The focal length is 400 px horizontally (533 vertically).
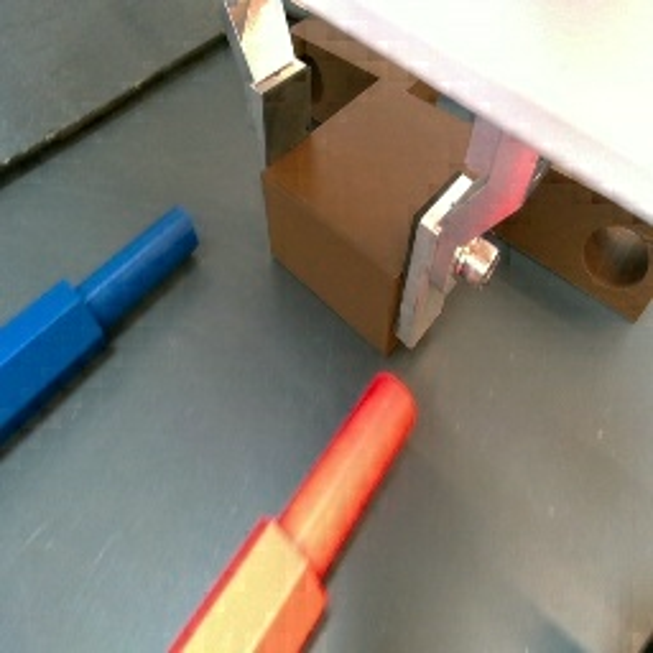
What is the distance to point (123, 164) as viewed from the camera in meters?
0.20

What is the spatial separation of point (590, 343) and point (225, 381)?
12.8cm

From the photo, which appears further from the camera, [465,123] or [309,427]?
[465,123]

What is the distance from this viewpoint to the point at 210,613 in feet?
0.28

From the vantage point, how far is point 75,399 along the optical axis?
0.14 metres

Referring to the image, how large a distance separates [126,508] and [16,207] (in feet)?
0.46

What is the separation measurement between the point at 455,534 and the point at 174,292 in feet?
0.39

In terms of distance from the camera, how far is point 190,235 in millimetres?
157

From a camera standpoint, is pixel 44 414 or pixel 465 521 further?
pixel 44 414

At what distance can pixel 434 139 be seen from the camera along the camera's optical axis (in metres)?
0.17

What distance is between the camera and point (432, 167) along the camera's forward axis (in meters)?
0.16

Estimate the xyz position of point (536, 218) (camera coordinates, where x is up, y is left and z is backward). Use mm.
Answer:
(35, -92, -167)

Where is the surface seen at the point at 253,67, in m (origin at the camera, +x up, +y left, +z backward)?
(0.072, 0.024, -0.145)

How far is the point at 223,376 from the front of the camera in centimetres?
13.8

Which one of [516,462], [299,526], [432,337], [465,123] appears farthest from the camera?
[465,123]

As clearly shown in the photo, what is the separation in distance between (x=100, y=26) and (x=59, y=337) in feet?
0.53

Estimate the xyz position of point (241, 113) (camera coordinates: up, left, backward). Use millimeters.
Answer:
(91, 44, -224)

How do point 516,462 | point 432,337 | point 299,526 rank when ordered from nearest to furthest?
point 299,526 < point 516,462 < point 432,337

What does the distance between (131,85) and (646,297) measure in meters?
0.26

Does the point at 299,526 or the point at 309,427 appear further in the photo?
the point at 309,427

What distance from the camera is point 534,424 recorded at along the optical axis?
12.5cm

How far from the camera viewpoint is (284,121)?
0.16m

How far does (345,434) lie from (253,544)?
3.2cm
